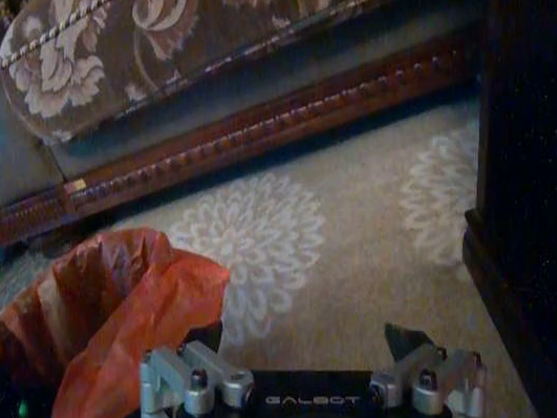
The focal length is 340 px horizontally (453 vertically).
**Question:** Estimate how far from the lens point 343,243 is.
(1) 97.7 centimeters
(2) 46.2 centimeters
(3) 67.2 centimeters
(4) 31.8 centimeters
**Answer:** 3

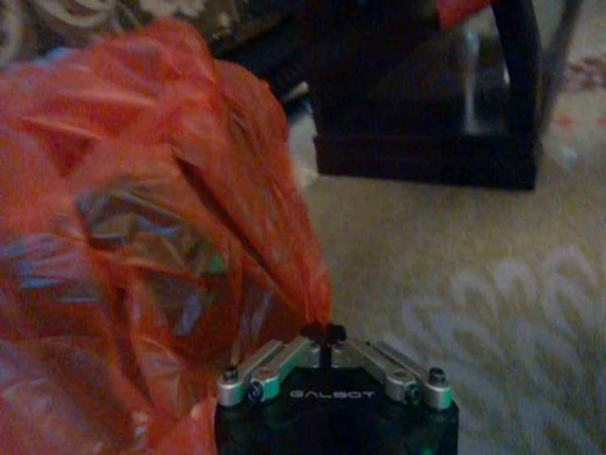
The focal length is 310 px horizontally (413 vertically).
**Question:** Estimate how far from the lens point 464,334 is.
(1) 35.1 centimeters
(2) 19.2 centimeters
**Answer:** 1

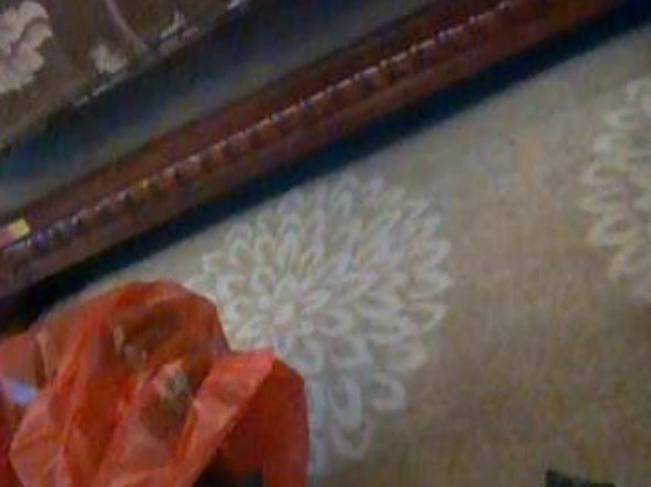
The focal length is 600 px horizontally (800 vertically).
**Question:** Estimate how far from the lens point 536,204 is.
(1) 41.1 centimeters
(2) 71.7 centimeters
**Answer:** 2

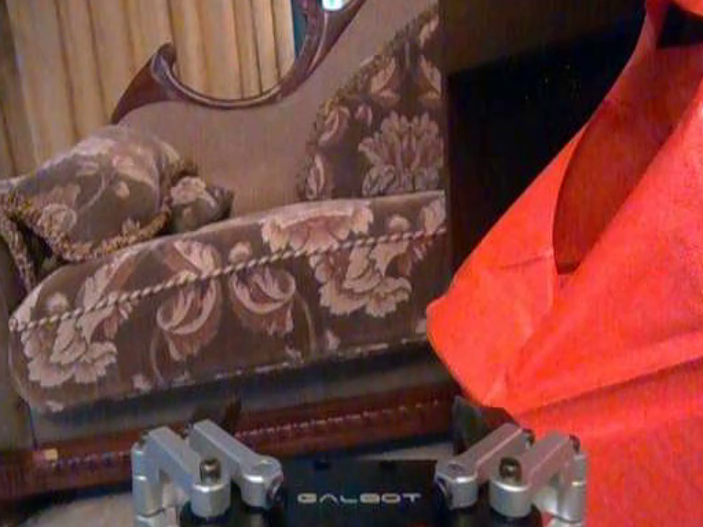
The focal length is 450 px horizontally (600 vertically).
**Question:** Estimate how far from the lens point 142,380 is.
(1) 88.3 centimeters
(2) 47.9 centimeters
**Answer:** 1

